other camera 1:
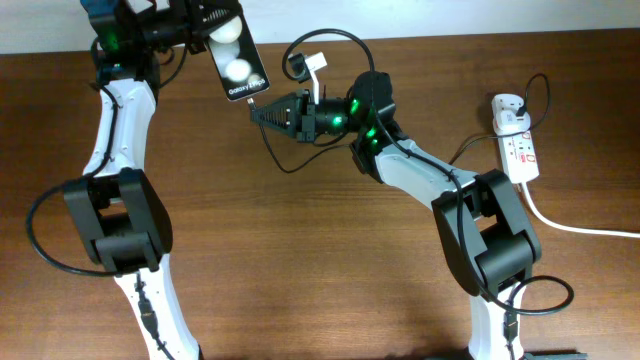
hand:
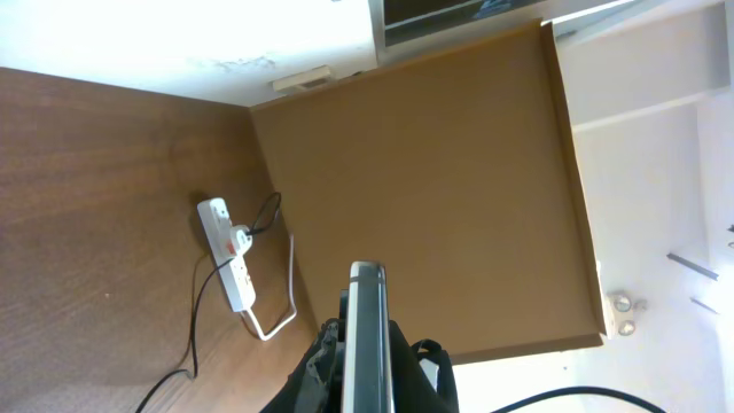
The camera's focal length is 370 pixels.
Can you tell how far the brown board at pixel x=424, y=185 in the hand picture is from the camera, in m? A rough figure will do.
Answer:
0.98 m
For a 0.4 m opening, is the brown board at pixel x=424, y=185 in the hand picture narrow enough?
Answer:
no
